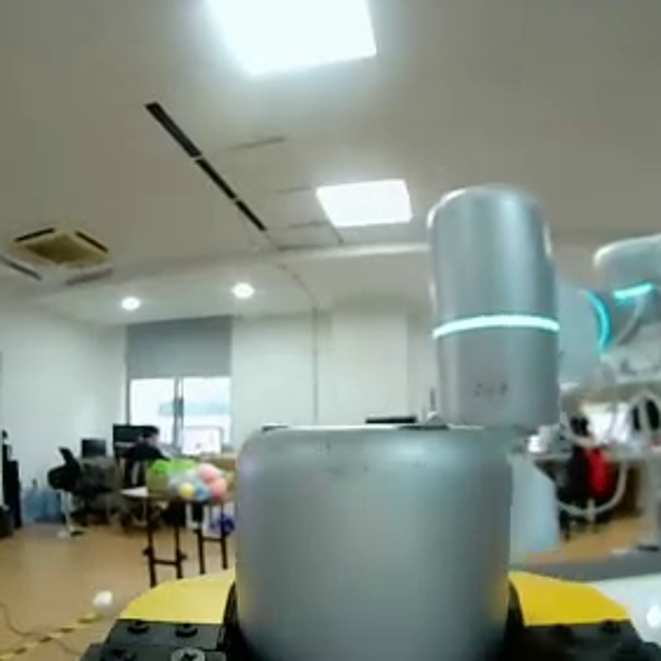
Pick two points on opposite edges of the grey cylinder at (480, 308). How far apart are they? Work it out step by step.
Physical size ~ 9.2 cm
Edges: (433, 311), (552, 306)
Apparent size = sqrt((552 - 433)**2 + (311 - 306)**2) = 119 px
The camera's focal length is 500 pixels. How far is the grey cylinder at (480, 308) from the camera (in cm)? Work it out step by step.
Distance from the camera = focal length * physical size / apparent size = 500 * 9.2 / 119 = 38.7 cm
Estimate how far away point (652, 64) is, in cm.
185.3
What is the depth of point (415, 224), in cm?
380.5
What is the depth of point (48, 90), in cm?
175.1
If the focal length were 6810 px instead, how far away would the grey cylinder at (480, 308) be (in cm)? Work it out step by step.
Distance from the camera = focal length * physical size / apparent size = 6810 * 9.2 / 119 = 526.5 cm
